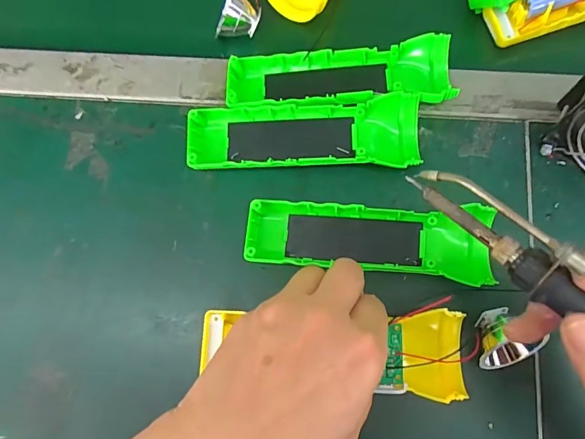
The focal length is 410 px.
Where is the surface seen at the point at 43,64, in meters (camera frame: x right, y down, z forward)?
(-0.194, -0.122, 0.346)

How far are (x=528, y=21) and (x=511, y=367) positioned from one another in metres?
0.26

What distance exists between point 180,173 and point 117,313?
0.349 ft

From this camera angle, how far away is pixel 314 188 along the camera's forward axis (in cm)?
30.0

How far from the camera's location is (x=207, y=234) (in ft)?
0.97

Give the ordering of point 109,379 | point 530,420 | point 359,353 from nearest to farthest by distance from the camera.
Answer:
1. point 359,353
2. point 530,420
3. point 109,379

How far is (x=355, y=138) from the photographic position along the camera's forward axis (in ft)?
0.95

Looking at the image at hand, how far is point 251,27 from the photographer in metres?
0.32

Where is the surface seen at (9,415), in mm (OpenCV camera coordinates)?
(-182, 127, 284)

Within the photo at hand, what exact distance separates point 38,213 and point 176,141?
0.11m

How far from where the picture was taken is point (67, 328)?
0.30 meters

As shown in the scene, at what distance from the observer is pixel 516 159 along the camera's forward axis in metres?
0.28

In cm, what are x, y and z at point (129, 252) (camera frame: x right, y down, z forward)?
(-11.4, 2.4, 30.3)

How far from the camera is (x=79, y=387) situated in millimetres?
284

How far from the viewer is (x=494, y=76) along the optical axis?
0.978 ft

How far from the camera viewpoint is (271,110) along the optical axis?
0.29 meters

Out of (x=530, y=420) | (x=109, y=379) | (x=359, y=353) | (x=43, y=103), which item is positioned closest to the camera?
(x=359, y=353)

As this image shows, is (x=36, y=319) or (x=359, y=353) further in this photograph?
(x=36, y=319)

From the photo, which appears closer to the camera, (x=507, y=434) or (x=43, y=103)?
(x=507, y=434)

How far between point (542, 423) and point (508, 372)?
0.121 feet

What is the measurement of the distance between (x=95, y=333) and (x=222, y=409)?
0.551ft

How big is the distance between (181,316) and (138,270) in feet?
0.15

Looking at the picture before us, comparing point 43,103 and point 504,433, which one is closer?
point 504,433
